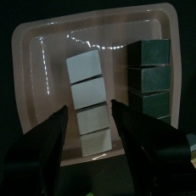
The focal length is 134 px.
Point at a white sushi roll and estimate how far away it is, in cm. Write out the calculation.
Location: (87, 102)
Edges: (73, 97), (104, 89)
Apparent size = √((104 - 73)² + (97 - 89)²) = 32 px
Actual size ≈ 3.3 cm
Depth = focal length × actual size / apparent size = 134 × 3.3 / 32 = 13.8 cm
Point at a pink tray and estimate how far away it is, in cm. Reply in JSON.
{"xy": [31, 81], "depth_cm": 17.1}
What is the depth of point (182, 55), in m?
0.183
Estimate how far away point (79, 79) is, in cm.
13.7
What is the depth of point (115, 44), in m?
0.171
